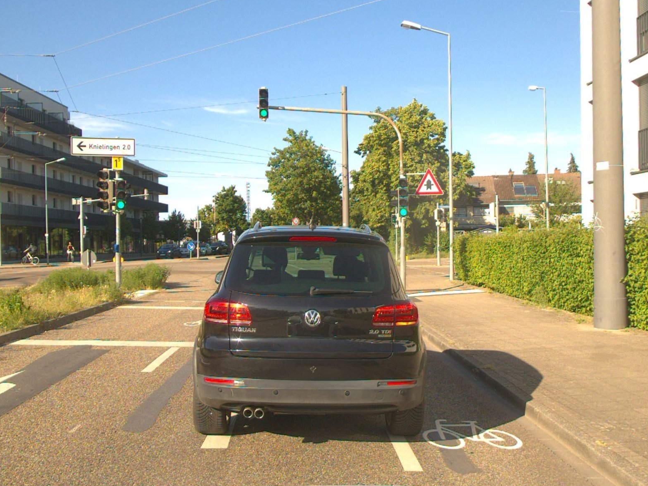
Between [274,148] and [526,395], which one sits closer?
[526,395]

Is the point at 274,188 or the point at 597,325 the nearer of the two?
the point at 597,325

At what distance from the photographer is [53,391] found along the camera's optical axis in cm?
687

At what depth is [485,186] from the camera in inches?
2956

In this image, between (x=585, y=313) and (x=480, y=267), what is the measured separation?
25.1ft

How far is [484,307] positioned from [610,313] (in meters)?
4.07

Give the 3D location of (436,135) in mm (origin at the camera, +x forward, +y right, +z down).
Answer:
(50685, 8523, -7768)

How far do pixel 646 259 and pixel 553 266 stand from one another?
355 centimetres

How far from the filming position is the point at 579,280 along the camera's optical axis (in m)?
12.9

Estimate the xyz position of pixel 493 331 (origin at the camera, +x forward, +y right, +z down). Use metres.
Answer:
(10.92, 2.75, 1.36)

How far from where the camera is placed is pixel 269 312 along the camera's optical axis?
4.67m

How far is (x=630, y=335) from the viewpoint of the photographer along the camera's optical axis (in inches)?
390

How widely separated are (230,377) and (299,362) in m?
0.49

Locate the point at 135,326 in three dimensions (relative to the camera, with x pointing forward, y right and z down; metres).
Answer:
(12.09, -3.39, 1.43)

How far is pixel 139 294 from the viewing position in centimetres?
1909

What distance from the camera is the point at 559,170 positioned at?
76.6 meters

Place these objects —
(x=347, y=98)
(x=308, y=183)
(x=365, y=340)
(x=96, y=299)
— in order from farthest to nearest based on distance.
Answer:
(x=308, y=183) → (x=347, y=98) → (x=96, y=299) → (x=365, y=340)

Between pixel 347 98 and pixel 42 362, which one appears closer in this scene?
pixel 42 362

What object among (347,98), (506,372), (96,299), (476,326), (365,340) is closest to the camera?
(365,340)

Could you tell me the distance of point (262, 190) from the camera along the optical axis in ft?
230

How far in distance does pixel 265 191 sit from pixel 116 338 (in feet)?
196

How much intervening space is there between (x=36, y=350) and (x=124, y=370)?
86.7 inches

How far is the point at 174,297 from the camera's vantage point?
1853 cm
